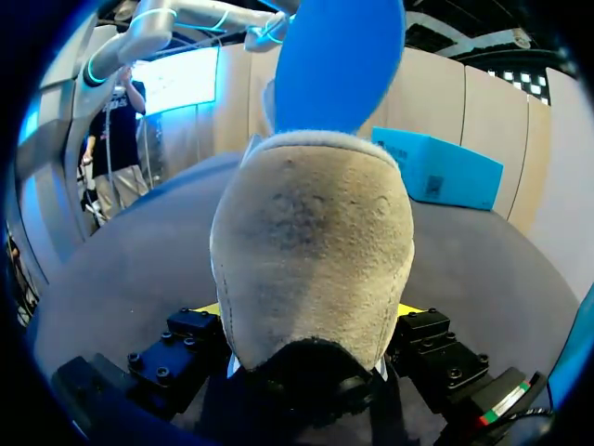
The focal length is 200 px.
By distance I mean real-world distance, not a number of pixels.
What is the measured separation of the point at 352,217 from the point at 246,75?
2.181 m

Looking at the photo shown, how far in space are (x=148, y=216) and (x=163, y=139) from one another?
7.573 ft

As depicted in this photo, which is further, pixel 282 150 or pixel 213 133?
pixel 213 133

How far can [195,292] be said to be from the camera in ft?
0.480

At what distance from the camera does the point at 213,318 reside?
0.074m

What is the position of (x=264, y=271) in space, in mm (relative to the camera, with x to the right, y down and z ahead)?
(-14, 13, 56)

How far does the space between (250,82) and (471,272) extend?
2174 mm

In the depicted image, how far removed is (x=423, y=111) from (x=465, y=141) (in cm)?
52.0

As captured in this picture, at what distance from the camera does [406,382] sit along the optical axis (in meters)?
0.087

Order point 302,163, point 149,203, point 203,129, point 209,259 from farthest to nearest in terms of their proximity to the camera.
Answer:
point 203,129 → point 149,203 → point 209,259 → point 302,163

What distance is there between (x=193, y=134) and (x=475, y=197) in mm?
2323

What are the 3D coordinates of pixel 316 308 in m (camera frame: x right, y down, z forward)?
(0.002, 0.024, 0.055)

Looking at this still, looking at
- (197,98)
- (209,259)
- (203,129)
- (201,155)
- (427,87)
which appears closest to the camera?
(209,259)

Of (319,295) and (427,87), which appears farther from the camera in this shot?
(427,87)

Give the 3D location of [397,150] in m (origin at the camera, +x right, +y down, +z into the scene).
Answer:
(0.223, -0.200, 0.433)

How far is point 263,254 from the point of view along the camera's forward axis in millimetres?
56

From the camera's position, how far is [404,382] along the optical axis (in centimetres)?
8.7

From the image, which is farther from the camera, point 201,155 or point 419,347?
point 201,155

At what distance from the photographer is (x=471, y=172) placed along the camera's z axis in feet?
1.062

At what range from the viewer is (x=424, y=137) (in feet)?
1.023

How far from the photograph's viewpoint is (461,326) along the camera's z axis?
0.117m

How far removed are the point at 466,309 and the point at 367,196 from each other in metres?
0.178

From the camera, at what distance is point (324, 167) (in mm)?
53
